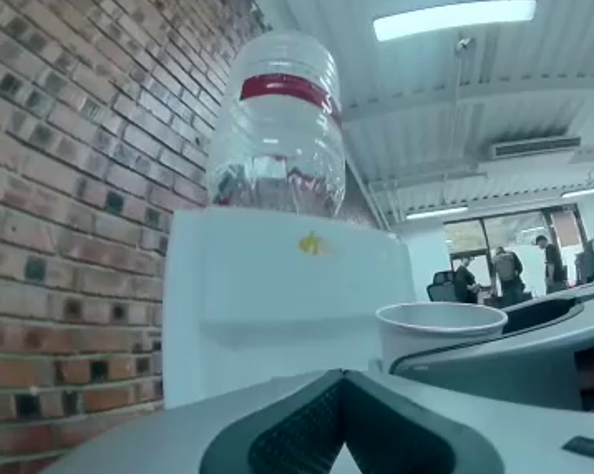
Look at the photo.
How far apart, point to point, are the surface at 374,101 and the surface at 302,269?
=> 2.74m
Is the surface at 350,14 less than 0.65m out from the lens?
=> no
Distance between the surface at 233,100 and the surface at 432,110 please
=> Best guess: 2.60m.
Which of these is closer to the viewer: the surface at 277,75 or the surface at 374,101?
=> the surface at 277,75
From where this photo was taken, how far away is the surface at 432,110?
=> That's 2.20m.
